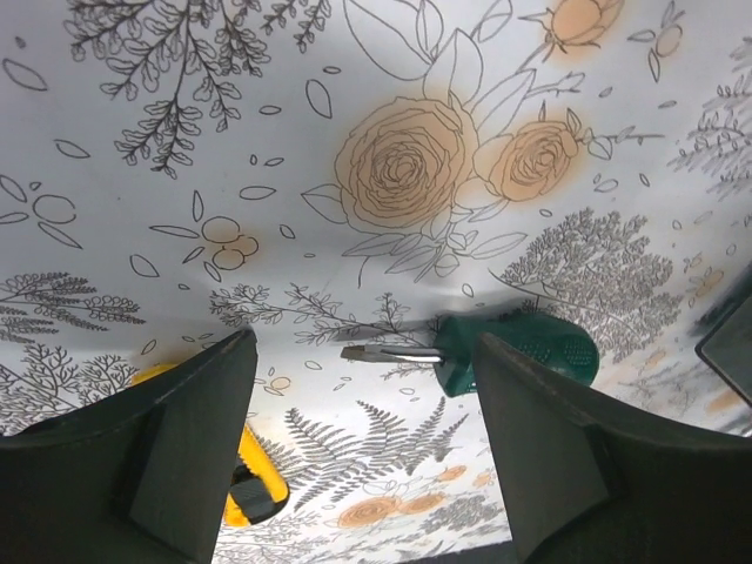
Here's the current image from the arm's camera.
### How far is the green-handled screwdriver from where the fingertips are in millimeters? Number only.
70

